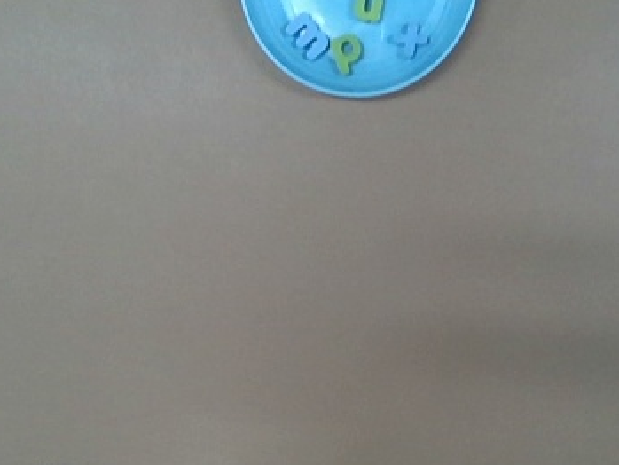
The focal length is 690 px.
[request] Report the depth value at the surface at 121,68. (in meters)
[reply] I'd say 0.620 meters.
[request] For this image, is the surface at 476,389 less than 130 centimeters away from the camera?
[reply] Yes
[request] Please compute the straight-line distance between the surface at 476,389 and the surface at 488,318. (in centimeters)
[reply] Straight line: 7.0 centimeters.
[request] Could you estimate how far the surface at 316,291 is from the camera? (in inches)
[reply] The depth is 25.1 inches.
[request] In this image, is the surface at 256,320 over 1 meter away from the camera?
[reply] No
